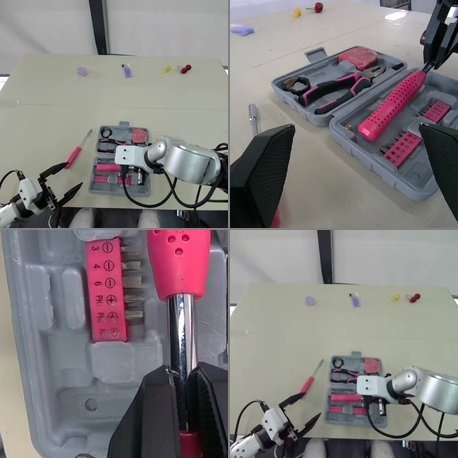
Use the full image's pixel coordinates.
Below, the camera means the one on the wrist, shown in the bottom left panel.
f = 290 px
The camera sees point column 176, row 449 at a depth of 5.8 cm.
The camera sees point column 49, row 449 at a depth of 15.5 cm.
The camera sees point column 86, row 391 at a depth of 15.6 cm.
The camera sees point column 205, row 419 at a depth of 7.3 cm.
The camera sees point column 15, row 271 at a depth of 13.8 cm.
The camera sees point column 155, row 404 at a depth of 6.9 cm.
